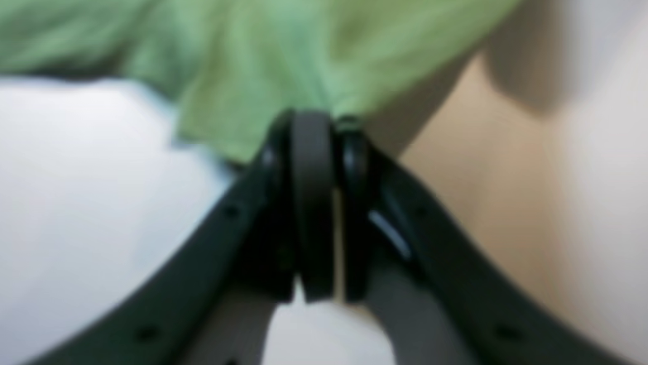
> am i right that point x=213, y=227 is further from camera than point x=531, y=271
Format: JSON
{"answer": false}
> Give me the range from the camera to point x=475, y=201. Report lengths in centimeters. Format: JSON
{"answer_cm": 20.9}
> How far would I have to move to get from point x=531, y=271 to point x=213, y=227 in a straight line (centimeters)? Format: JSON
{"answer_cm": 16.9}
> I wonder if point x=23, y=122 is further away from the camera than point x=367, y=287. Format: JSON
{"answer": true}
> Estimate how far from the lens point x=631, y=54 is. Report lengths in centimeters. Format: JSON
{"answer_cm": 23.3}
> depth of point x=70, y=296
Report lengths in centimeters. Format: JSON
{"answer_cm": 18.5}
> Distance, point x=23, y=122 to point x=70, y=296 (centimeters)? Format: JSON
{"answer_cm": 8.0}
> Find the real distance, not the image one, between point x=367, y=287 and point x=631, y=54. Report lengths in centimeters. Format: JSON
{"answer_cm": 22.1}
